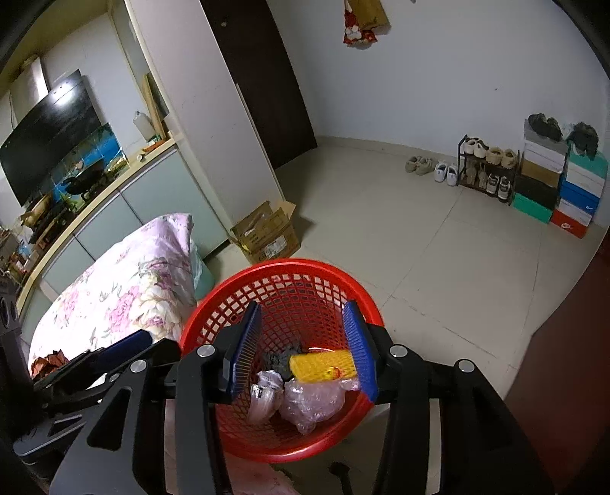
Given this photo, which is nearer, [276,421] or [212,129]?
[276,421]

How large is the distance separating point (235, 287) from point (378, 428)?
0.694 m

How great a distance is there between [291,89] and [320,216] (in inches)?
55.95

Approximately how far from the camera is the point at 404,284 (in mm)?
927

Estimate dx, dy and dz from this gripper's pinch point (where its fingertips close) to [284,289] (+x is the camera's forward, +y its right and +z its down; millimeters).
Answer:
(145, -23, 10)

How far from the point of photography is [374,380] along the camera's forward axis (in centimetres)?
6.8

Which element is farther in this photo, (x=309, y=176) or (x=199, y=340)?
(x=309, y=176)

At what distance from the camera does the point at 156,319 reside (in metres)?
0.236

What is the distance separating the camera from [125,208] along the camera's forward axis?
3.121 feet

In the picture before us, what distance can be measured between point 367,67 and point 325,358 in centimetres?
190.1

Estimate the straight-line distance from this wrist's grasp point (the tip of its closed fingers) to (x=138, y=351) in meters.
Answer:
0.136

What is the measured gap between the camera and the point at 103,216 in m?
0.875

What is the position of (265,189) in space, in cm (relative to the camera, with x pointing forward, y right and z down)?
(118.0, -19.4, -31.1)

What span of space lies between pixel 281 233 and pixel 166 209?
0.660 metres

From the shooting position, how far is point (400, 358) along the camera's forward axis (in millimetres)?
72

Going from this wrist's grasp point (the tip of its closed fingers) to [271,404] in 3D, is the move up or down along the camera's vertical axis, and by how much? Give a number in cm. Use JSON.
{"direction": "down", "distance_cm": 13.4}

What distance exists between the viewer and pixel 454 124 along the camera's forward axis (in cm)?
117.8

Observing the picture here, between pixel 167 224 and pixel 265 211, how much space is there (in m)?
0.793

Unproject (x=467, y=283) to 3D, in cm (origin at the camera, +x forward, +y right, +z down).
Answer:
(81.6, 70.3, 14.4)

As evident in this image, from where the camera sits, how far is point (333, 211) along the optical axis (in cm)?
141.1

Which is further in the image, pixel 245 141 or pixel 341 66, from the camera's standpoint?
pixel 341 66

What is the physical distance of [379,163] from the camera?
1689 millimetres

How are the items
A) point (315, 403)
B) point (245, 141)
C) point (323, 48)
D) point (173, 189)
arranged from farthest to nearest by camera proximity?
point (323, 48), point (173, 189), point (245, 141), point (315, 403)

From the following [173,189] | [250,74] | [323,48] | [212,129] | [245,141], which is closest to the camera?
[212,129]

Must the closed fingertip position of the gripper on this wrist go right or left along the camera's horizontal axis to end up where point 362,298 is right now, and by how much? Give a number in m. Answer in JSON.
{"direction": "right", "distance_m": 0.050}

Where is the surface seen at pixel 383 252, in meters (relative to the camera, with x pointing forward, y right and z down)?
(1.081, 0.387, 0.011)

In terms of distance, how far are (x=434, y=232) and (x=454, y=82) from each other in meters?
1.009
